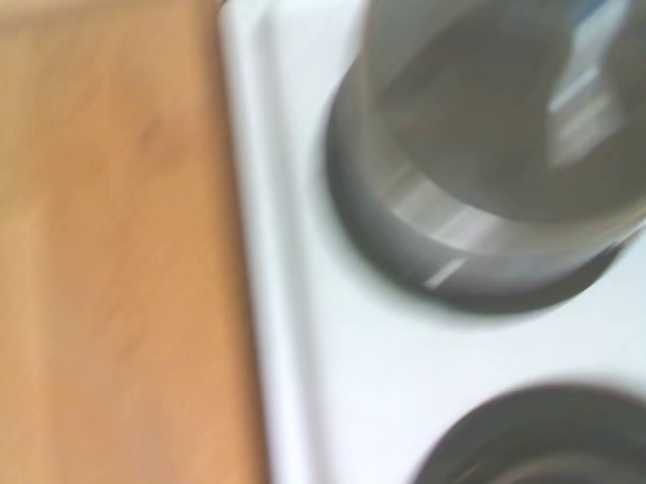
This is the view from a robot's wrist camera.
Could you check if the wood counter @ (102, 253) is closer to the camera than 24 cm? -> No.
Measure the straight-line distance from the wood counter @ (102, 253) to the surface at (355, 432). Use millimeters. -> About 169 mm, straight-line.
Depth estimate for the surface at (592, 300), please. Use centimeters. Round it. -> Somewhere near 33 cm.
